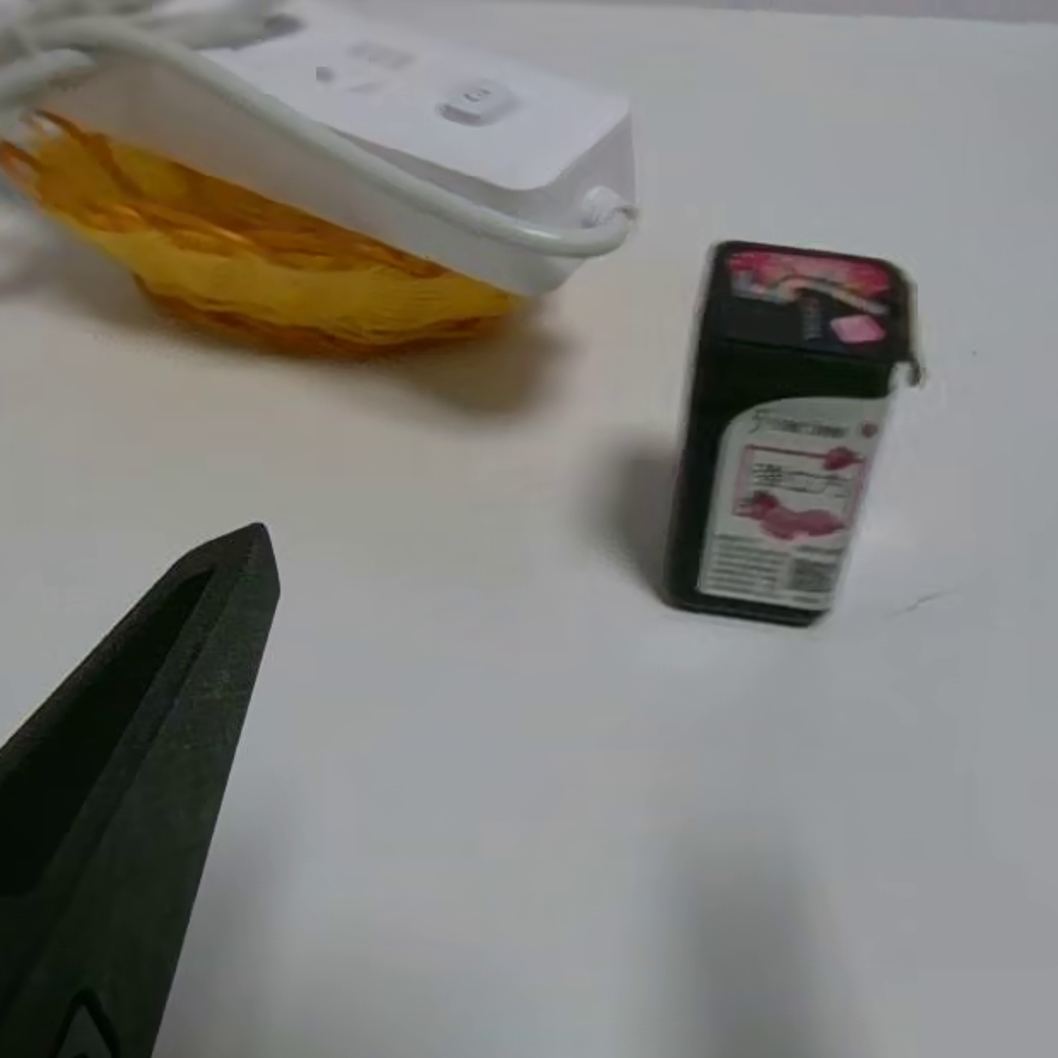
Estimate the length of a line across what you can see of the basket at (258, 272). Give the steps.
Real size ≈ 13.5 cm
Edges: (6, 173), (437, 343)
Apparent size = sqrt((437 - 6)^2 + (343 - 173)^2) = 463 px
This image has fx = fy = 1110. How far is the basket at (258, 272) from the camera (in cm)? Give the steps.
Distance from the camera = focal length * real size / apparent size = 1110 * 13.5 / 463 = 32.4 cm
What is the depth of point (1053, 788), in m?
0.257
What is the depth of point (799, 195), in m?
0.439
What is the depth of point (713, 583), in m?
0.279
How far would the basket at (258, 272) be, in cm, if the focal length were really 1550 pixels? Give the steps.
Distance from the camera = focal length * real size / apparent size = 1550 * 13.5 / 463 = 45.2 cm
